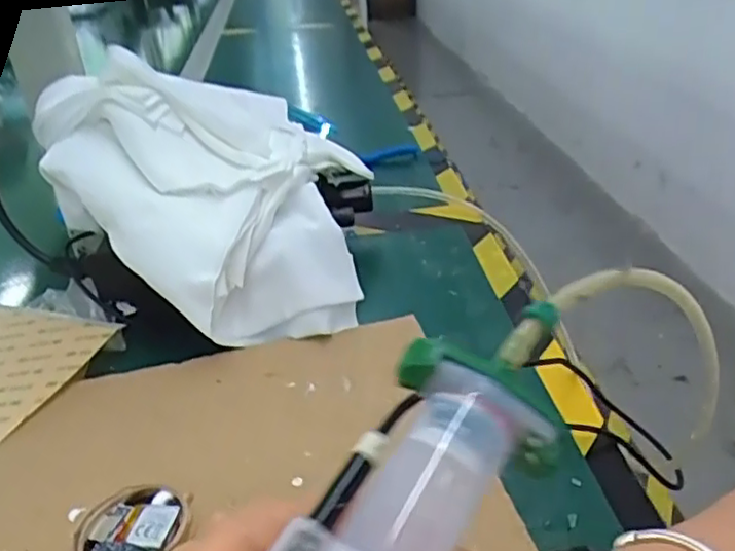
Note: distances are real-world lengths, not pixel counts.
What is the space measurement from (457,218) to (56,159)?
32.3 cm

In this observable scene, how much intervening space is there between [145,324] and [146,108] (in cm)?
14.5

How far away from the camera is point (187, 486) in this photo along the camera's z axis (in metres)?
0.331

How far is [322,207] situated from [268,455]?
176 millimetres

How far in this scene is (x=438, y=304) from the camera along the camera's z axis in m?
0.482

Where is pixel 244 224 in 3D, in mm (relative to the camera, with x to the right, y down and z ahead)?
(-76, -31, 411)

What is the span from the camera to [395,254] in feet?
1.787

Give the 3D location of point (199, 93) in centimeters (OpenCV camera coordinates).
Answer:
(-12.7, -13.8, 50.7)

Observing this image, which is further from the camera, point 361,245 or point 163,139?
point 361,245

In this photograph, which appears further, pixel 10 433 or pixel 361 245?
pixel 361 245

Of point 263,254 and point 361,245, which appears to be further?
point 361,245

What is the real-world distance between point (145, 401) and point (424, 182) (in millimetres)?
399

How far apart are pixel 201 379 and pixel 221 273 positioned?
6.4cm

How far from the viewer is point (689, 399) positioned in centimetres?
126.5

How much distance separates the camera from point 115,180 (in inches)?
16.83

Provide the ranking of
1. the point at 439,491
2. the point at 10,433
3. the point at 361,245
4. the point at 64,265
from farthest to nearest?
the point at 361,245, the point at 64,265, the point at 10,433, the point at 439,491

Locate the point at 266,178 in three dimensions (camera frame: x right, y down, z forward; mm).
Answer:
(-66, -63, 436)

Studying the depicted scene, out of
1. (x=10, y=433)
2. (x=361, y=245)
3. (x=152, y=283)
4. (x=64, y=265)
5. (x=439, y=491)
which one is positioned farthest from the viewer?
(x=361, y=245)

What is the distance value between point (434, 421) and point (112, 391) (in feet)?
0.901

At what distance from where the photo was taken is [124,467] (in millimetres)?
339

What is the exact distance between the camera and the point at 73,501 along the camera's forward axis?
32.4 cm

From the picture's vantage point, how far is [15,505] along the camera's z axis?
0.324 metres

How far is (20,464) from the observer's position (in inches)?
13.55
